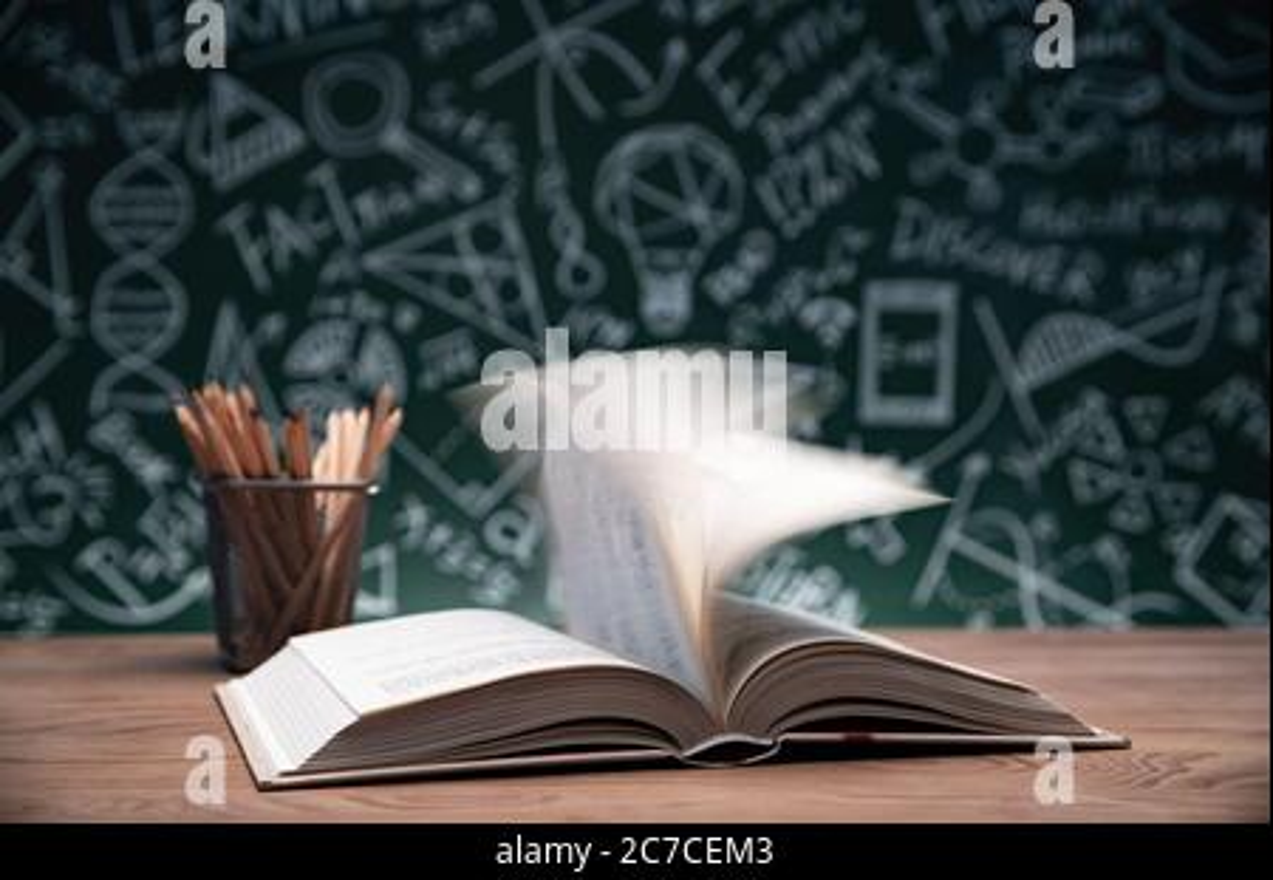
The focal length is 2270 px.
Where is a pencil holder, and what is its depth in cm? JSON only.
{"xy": [281, 561], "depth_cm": 109.7}
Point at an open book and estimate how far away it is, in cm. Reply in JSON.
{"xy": [635, 646], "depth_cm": 93.1}
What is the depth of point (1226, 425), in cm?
146.9
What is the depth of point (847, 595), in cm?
144.5
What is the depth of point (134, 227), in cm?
138.9
